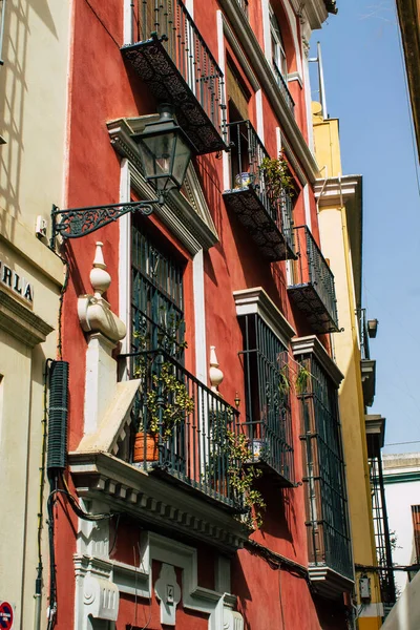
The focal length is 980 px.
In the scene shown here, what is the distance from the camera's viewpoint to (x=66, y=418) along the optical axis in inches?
262

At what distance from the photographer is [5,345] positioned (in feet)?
20.4

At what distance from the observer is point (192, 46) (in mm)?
10406

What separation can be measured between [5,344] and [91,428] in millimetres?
1100

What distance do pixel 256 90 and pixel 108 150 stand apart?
6443 mm

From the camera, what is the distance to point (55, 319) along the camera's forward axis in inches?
271

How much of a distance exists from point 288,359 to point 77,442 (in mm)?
6061

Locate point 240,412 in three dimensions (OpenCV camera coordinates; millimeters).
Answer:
(343, 1075, 10797)

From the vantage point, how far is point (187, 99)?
9664 millimetres

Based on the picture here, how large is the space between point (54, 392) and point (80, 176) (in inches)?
74.6

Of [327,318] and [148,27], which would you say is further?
[327,318]

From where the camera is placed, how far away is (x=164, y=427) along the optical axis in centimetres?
774

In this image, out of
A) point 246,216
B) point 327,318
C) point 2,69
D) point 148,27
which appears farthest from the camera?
point 327,318

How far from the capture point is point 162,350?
7.65 m

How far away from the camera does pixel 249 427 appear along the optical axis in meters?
10.9

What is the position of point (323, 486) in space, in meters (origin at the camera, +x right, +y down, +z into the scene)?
(1.50, 2.25, 12.81)

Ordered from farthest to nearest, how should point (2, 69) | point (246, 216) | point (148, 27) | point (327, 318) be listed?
point (327, 318), point (246, 216), point (148, 27), point (2, 69)

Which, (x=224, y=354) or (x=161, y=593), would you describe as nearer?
(x=161, y=593)

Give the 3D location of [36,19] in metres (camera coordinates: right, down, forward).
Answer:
(-1.33, -2.26, 7.46)

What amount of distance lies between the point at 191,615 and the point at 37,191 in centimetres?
402

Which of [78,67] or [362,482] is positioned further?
[362,482]

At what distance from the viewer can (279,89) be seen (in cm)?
1526

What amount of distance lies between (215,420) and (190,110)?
3.15m
